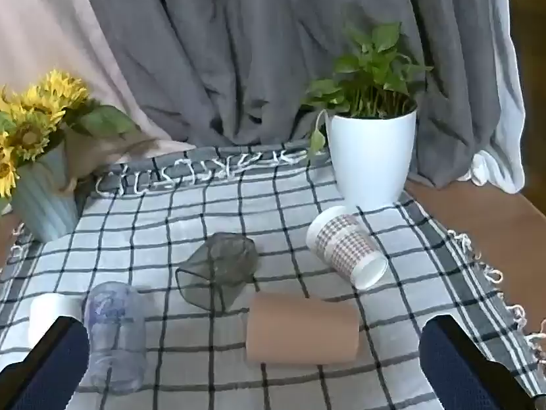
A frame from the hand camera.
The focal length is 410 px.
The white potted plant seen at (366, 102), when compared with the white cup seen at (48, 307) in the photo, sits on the right.
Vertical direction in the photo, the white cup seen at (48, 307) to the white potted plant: up.
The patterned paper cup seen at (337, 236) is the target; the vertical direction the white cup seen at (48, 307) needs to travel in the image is up.
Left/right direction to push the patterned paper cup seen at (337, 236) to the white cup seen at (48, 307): left.
